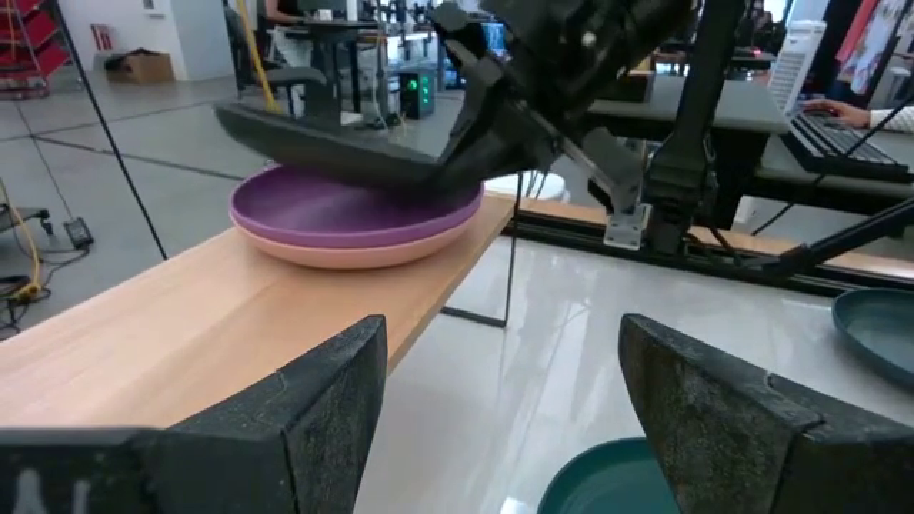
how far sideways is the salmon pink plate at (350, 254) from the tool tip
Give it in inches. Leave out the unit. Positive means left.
+3.2
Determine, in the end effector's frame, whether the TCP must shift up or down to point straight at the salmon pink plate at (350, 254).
down
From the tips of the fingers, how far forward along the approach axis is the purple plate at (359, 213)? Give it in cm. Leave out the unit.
25.9
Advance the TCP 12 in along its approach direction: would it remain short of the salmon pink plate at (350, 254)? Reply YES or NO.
NO
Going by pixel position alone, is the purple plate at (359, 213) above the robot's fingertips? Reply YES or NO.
YES
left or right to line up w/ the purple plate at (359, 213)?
left
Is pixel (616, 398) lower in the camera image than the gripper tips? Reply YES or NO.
YES
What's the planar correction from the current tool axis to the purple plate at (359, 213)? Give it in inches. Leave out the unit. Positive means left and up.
(+3.6, -1.3)
